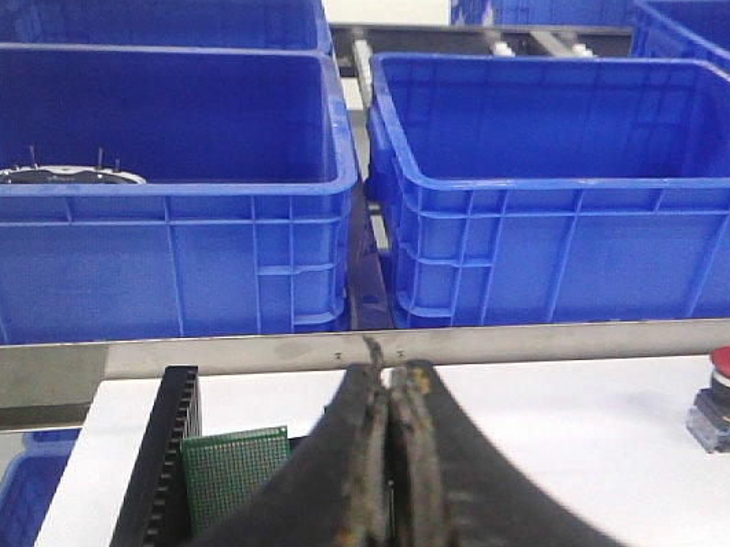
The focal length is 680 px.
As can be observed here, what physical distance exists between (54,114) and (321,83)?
0.960 ft

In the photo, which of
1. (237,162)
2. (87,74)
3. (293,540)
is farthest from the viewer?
(237,162)

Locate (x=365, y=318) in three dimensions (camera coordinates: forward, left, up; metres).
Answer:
(0.601, 0.000, -0.040)

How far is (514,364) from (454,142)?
0.947 ft

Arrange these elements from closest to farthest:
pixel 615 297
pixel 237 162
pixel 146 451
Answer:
pixel 146 451, pixel 615 297, pixel 237 162

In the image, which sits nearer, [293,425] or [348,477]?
[348,477]

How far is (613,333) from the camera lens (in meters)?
0.61

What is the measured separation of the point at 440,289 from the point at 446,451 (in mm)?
501

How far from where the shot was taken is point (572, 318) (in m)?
0.61

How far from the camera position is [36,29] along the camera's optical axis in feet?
2.98

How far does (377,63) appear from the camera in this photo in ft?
2.39

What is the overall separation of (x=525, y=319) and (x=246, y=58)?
1.357ft

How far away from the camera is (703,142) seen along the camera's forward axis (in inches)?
30.63

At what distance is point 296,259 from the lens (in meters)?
0.54

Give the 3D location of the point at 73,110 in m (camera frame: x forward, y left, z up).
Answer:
(0.753, 0.318, 0.178)

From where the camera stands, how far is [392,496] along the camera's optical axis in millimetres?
112

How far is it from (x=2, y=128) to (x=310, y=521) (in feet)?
2.65

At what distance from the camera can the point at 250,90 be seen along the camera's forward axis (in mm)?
765

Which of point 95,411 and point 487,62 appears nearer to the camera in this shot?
point 95,411

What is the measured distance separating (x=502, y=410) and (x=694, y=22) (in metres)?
0.73

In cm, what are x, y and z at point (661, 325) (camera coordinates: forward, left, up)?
(61.6, -27.1, -4.7)

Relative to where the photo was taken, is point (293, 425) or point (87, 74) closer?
point (293, 425)

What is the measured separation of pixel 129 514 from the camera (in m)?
0.34
